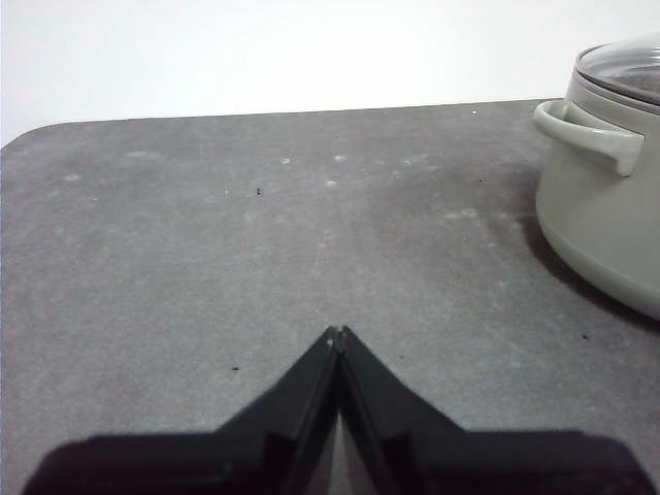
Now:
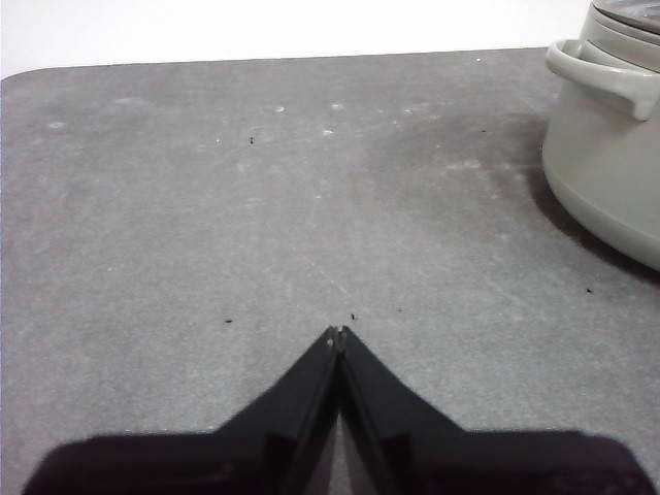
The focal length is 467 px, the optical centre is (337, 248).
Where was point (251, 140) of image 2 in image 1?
[258, 191]
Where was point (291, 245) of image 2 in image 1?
[296, 293]
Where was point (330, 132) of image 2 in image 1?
[333, 183]
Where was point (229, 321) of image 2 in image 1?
[236, 368]
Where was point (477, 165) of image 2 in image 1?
[475, 214]
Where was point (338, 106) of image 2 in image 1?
[341, 158]
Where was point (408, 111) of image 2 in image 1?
[408, 162]
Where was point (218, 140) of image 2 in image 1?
[226, 191]
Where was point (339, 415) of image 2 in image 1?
on the gripper
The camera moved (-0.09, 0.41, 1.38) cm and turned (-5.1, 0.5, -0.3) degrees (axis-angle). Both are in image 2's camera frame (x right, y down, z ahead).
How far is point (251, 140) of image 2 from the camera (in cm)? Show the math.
Match in image 1: (258, 191)
Lens distortion: small
Without the rotation = (258, 191) rotated by (5.1, -0.5, 0.3) degrees = (253, 148)
Shift in y = 148 - 140 = 8 px, too small to triangulate
Depth by eye ≈ 46.4 cm
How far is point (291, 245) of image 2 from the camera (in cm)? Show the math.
Match in image 1: (296, 293)
Lens distortion: small
Without the rotation = (296, 293) rotated by (5.1, -0.5, 0.3) degrees = (292, 251)
Shift in y = 251 - 245 = 6 px, too small to triangulate
Depth by eye ≈ 32.8 cm
